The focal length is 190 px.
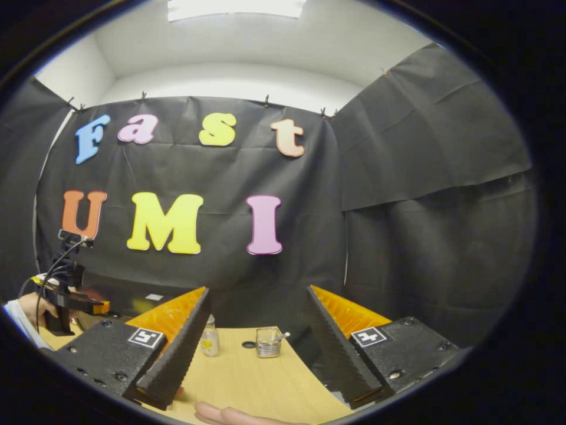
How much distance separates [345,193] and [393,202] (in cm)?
34.4

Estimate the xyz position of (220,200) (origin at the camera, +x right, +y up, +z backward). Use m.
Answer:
(-0.297, 0.066, -0.864)

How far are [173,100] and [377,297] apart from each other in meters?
1.717

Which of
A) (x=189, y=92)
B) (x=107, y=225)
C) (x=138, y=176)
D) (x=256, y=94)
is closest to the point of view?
(x=107, y=225)

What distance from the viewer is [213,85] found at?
1.056 metres

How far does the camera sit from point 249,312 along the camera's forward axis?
795mm

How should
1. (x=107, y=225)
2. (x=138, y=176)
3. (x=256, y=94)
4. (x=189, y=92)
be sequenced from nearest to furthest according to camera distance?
(x=107, y=225) → (x=138, y=176) → (x=189, y=92) → (x=256, y=94)

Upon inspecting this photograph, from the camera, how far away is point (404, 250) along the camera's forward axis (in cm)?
66.3

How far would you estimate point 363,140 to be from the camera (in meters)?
0.918

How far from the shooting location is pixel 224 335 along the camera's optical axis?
58.4 centimetres

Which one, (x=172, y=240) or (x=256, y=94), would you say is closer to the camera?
(x=172, y=240)

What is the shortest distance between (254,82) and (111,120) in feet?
3.818

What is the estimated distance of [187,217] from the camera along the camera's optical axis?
0.791m

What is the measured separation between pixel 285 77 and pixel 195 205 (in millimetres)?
1643

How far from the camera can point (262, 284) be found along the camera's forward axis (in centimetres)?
84.7

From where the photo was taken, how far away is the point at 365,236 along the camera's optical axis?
2.882ft

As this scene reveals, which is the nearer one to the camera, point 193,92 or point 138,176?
point 138,176

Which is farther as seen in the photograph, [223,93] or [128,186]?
[223,93]

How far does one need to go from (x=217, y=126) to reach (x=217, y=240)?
2.409ft

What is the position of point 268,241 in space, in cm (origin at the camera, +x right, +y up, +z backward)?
(-6.7, -15.8, -89.5)

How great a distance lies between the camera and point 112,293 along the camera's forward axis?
52.3 centimetres

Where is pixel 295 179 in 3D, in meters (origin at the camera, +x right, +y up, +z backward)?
(0.071, 0.198, -1.003)

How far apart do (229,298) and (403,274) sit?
791mm
